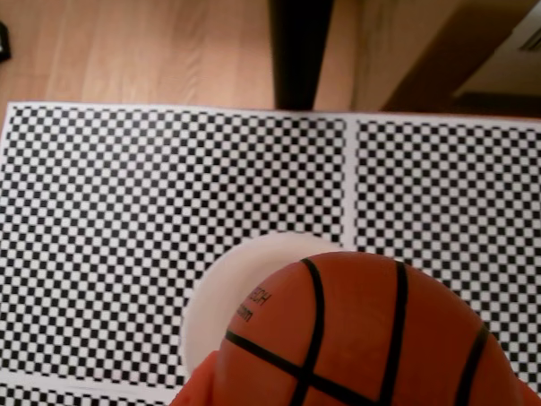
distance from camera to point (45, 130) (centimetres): 23.3
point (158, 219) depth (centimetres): 22.4
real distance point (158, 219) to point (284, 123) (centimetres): 11.7
